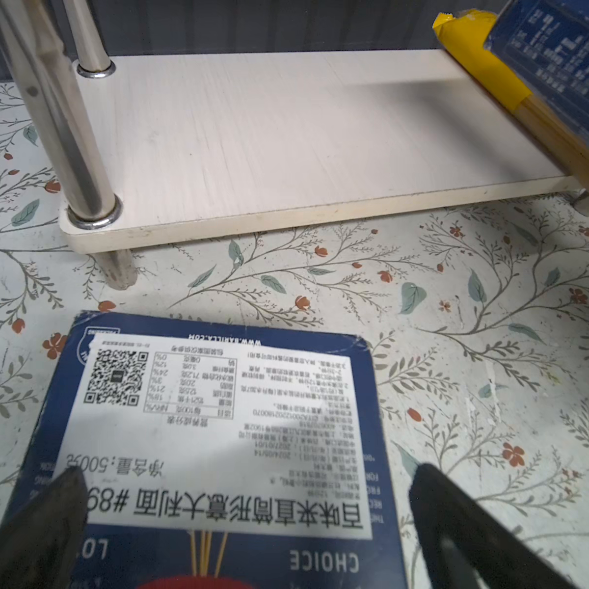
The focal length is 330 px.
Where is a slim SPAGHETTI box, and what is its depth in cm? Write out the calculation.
Location: (217, 428)
Edge pixels: (27, 450), (385, 450)
Size in the image = 385 − 27 = 358 px
Physical size ≈ 13.7 cm
Distance from the camera = focal length × physical size ÷ size in the image = 330 × 13.7 ÷ 358 = 12.6 cm
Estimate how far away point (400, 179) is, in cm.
23.6
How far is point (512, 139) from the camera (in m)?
0.276
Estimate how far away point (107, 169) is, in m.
0.217
